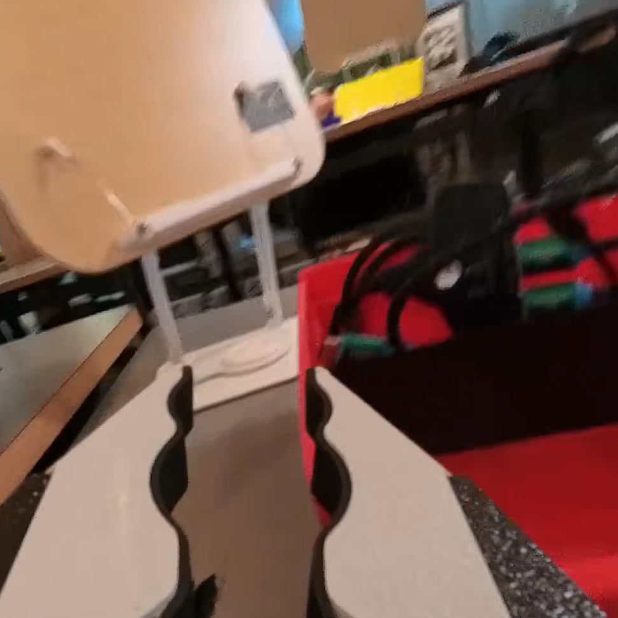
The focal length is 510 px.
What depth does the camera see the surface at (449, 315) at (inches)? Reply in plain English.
Somewhere near 13.4 inches.
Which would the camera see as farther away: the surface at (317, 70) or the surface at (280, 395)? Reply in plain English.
That would be the surface at (317, 70).
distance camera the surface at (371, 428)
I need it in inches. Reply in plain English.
That's 4.2 inches.
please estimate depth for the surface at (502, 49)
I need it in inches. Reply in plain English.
Its depth is about 96.0 inches.
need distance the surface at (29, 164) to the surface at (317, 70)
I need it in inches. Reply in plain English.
Estimated: 59.7 inches.
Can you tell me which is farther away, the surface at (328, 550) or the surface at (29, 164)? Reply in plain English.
My answer is the surface at (29, 164).
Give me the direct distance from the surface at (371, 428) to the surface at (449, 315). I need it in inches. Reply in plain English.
Estimated: 9.7 inches.
